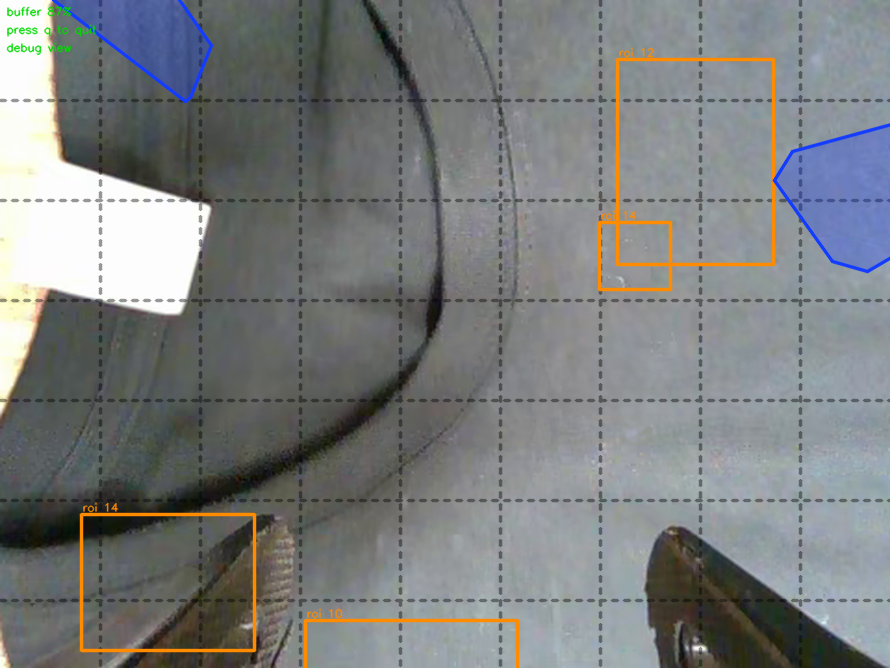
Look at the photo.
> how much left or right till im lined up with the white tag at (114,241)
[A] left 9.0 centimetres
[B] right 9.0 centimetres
[A]
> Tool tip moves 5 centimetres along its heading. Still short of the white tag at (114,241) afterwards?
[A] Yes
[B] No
[A]
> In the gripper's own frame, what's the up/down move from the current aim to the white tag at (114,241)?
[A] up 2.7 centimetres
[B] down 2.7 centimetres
[A]
